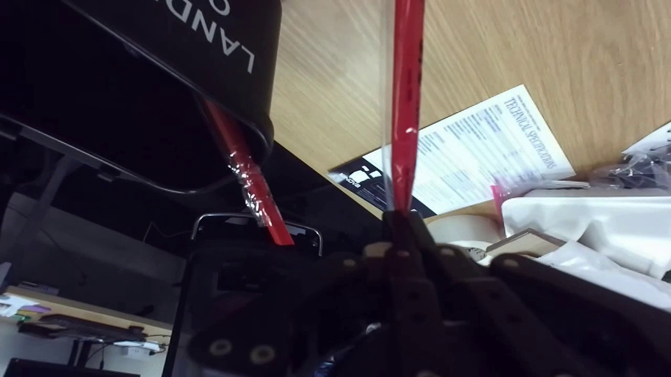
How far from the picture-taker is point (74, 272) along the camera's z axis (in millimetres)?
2316

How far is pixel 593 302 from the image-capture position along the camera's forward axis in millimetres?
102

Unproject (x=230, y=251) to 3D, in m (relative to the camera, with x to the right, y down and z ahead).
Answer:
(-0.439, 0.255, 1.606)

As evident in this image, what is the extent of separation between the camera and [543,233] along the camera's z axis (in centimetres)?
60.9

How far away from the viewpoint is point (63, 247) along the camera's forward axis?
230.8 cm

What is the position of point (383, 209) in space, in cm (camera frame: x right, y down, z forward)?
(8.4, 3.4, 67.1)

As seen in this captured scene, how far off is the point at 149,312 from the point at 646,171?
2784 millimetres

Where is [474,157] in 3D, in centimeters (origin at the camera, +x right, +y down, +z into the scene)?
(19.2, -4.5, 53.5)

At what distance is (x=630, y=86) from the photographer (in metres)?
0.409

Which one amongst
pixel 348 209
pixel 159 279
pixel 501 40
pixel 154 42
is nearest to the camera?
pixel 154 42

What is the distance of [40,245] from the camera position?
87.38 inches

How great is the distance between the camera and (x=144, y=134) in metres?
0.302

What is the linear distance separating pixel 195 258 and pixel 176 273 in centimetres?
141.0

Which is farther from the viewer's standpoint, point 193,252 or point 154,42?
point 193,252

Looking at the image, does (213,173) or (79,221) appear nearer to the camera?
(213,173)

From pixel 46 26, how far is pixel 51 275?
2.504m

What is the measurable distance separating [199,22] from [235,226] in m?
1.537

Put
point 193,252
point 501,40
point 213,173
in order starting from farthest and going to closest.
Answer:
point 193,252, point 501,40, point 213,173

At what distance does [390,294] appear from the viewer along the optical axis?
99 millimetres

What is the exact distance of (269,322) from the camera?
93 mm

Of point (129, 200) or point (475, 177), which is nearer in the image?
point (475, 177)

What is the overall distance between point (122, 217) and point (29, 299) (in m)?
1.129

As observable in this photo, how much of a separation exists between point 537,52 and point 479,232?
0.339 metres
